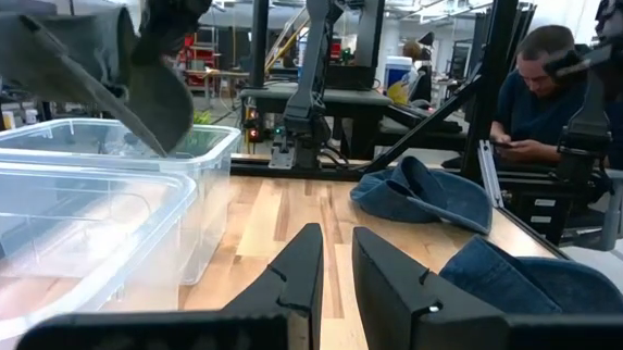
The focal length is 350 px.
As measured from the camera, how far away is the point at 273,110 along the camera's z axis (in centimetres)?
92.9

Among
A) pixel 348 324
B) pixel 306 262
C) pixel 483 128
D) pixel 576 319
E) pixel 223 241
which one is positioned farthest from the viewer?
pixel 483 128

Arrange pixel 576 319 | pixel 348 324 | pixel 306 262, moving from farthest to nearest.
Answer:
1. pixel 348 324
2. pixel 306 262
3. pixel 576 319

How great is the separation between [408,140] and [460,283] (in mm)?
368

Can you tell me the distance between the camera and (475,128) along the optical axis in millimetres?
678

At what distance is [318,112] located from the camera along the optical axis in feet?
2.36

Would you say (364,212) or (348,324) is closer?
(348,324)

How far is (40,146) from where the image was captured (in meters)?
0.41

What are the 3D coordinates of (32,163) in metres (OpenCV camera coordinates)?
(-0.264, -0.011, 0.328)

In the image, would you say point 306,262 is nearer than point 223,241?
Yes

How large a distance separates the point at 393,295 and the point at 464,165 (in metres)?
0.71

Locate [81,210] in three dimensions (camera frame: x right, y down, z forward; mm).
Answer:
(-234, 36, 353)

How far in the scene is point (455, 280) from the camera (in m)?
0.37

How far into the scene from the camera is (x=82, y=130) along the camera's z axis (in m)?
0.45

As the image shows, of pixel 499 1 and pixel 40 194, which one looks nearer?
pixel 40 194

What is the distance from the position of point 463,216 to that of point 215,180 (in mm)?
402

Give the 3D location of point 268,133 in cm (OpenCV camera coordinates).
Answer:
(-11.6, -11.0, 93.4)

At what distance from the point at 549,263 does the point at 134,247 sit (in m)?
0.39

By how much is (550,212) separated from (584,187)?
0.09 metres

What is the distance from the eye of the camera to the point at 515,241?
516 millimetres

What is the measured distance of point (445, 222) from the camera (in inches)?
22.40

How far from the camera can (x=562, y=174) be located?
76.5cm

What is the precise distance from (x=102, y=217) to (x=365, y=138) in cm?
67.8
